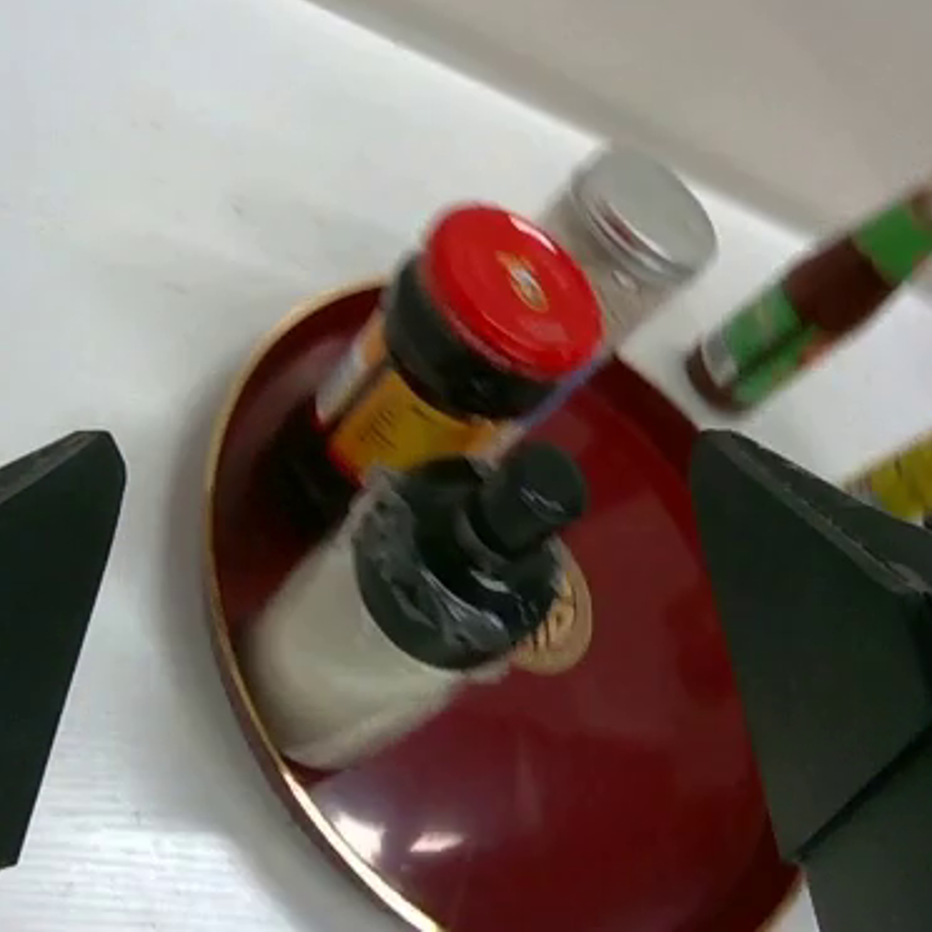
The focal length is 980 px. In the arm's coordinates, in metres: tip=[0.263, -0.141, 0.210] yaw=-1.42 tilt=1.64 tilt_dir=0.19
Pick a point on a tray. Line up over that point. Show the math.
Tray: pixel (627, 735)
Spot straight below the gripper: (40, 827)
Offset right in the image ≈ 0.217 m
Offset up in the image ≈ 0.070 m
Image right, in the arm's axes = (cos(yaw), sin(yaw)) = (cos(-1.42), sin(-1.42)) = (0.150, -0.989)
Image up, in the arm's axes = (-sin(yaw), cos(yaw)) = (0.989, 0.150)
Move = offset right × image right + offset up × image up = 0.217 × (0.150, -0.989) + 0.070 × (0.989, 0.150) = (0.102, -0.204) m
New position = tip + move = (0.263, -0.141) + (0.102, -0.204) = (0.365, -0.345) m
Length of the move = √(0.102² + (-0.204)²) = 0.228 m
Lined up before the move (within 0.02 m)? 0.228 ≥ 0.02, so no
